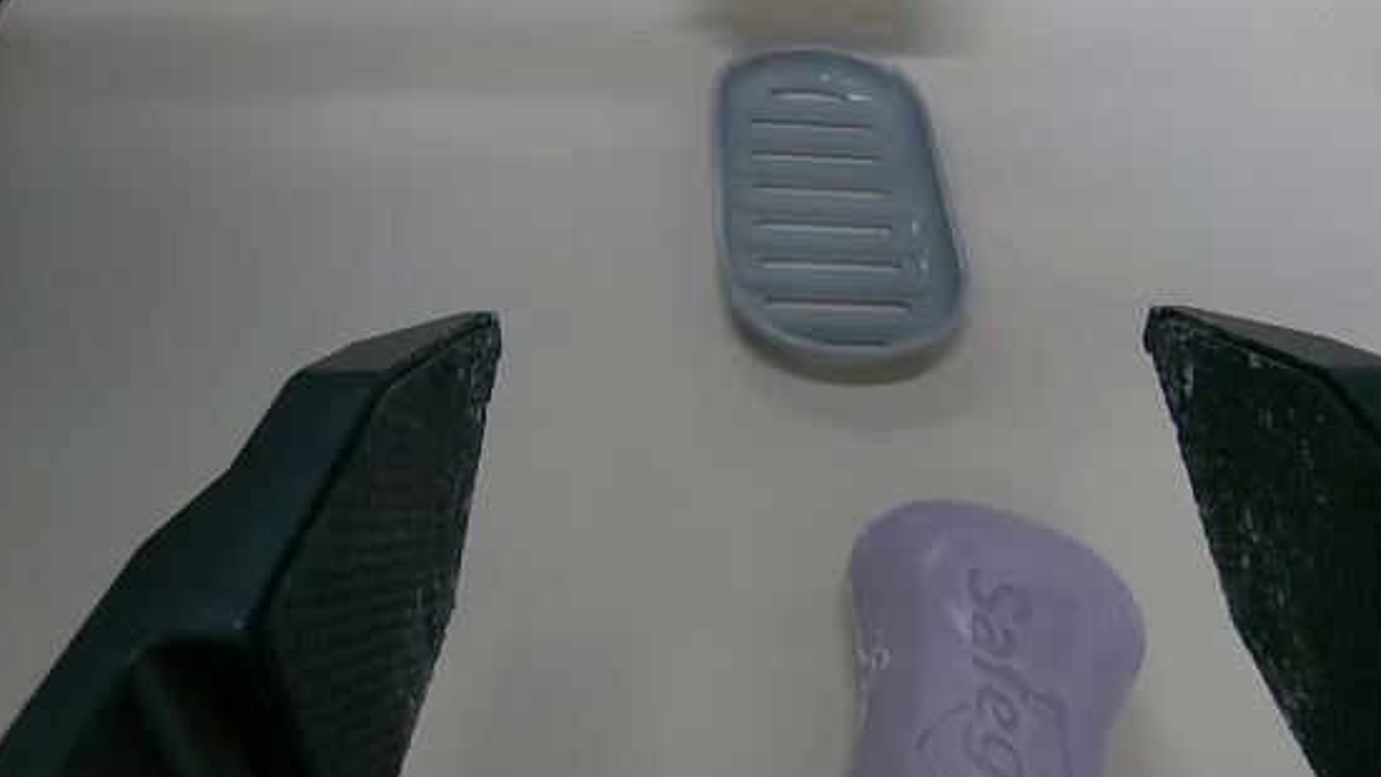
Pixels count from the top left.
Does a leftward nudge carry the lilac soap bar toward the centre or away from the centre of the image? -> toward the centre
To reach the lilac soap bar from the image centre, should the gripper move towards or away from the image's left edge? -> away from
